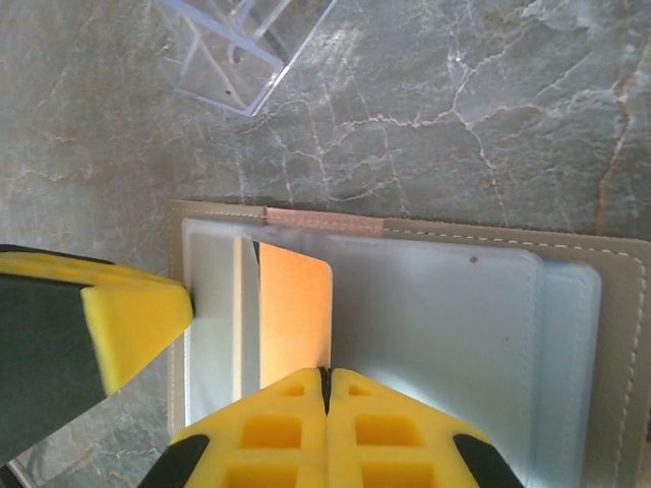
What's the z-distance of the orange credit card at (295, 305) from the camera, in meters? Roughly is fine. 0.11 m.
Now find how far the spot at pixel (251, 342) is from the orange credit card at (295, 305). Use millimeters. 36 mm.
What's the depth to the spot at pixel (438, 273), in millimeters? 96 mm.
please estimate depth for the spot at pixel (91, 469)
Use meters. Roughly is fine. 0.27 m.
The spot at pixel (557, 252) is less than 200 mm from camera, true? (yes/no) Yes.
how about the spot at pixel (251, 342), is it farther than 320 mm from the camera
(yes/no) No.
